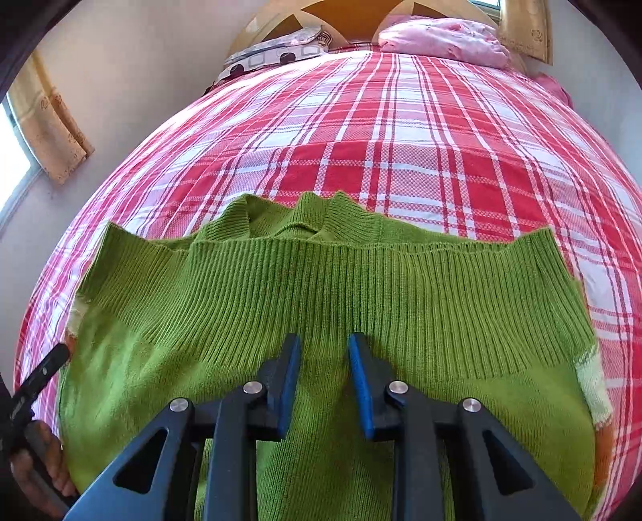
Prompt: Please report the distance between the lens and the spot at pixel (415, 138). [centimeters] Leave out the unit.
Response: 21.8

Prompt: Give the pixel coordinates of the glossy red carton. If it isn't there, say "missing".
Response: missing

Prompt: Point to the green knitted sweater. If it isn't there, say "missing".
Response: (321, 304)

